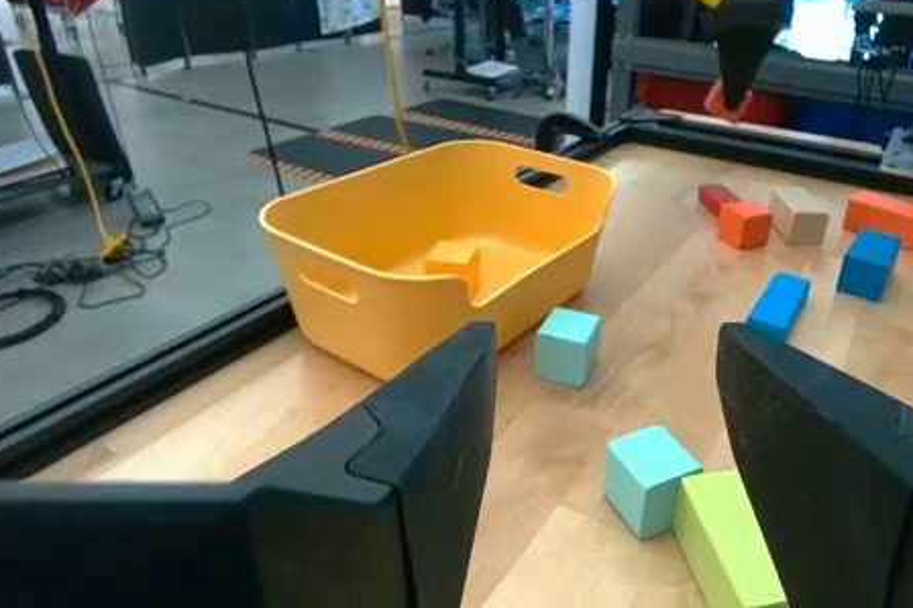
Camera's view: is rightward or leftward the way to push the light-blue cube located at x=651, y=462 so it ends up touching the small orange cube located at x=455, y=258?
leftward
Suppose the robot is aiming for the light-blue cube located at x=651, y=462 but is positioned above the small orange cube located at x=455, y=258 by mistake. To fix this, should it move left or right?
right
